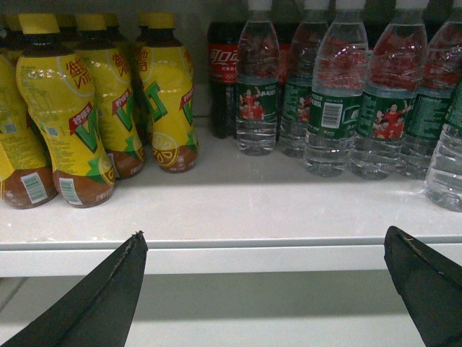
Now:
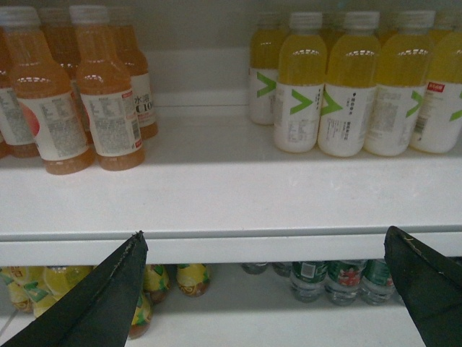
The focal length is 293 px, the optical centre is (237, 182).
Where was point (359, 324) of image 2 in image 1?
[402, 195]
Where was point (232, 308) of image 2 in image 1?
[226, 182]
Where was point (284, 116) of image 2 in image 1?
out of view
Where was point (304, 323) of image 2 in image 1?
[326, 195]
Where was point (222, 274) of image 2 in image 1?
[214, 156]
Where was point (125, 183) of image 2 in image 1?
out of view
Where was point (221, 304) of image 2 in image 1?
[212, 180]
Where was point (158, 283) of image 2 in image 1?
[124, 142]
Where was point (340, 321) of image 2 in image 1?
[375, 193]
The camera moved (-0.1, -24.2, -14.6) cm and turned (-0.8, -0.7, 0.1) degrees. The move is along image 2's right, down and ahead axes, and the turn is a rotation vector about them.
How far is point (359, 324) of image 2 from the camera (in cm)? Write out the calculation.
Match in image 1: (402, 195)
Lens distortion: small
Corrected for the turn = (402, 195) rotated by (0.8, 0.7, -0.1) degrees = (407, 191)
Disparity in y = 191 − 324 = -133 px
Pixels from centre = 191 − 182 = 9 px
Depth = (focal length × move down − pixels from centre × move ahead) / disparity = (293 × (-24.2) − 9 × (-14.6)) / (-133) = (-7090.6 − (-131.4)) / (-133) = -6959.2 / (-133) = 52.3 cm
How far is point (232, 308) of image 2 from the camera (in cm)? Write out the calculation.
Match in image 1: (226, 182)
Lens distortion: small
Corrected for the turn = (226, 182) rotated by (0.8, 0.7, -0.1) degrees = (230, 178)
Disparity in y = 178 − 308 = -130 px
Pixels from centre = 178 − 182 = -4 px
Depth = (focal length × move down − pixels from centre × move ahead) / disparity = (293 × (-24.2) − (-4) × (-14.6)) / (-130) = (-7090.6 − 58.4) / (-130) = -7149 / (-130) = 55.0 cm
